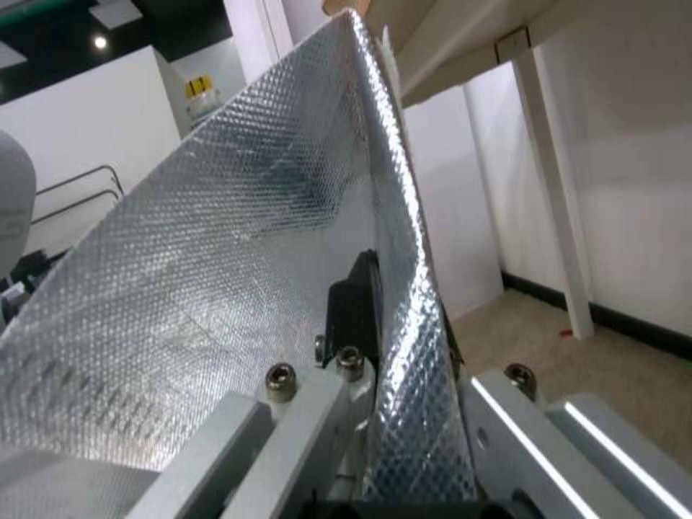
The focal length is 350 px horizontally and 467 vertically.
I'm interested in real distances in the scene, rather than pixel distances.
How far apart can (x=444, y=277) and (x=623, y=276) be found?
61.5 cm

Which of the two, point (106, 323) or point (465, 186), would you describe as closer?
point (106, 323)

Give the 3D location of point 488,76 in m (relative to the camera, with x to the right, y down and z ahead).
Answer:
(0.502, -0.495, 1.231)

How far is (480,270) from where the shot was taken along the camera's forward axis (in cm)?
147.2

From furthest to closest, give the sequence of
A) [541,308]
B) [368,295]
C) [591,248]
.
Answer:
1. [541,308]
2. [591,248]
3. [368,295]

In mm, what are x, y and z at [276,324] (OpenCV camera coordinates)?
(-34, 23, 171)

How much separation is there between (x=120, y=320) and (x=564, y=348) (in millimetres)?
1171

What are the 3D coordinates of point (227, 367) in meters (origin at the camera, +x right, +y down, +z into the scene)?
(-0.057, 0.038, 0.166)

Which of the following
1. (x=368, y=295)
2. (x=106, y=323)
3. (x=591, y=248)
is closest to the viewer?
(x=368, y=295)

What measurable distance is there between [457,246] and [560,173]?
18.19 inches

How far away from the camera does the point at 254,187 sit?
16.2 centimetres

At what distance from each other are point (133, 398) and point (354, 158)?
12.9 centimetres

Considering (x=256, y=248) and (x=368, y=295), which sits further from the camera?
(x=256, y=248)

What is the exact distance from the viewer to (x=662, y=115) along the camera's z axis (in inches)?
28.87

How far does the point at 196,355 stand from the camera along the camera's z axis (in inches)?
6.51

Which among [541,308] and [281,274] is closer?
[281,274]

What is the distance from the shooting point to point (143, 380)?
159 mm

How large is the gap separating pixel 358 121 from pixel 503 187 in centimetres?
133.3

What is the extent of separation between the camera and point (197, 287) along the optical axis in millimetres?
164

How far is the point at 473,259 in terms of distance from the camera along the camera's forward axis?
145.9 centimetres

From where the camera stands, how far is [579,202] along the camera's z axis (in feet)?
3.313

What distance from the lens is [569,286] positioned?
3.360 feet

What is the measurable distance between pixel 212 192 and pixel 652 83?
3.130 feet
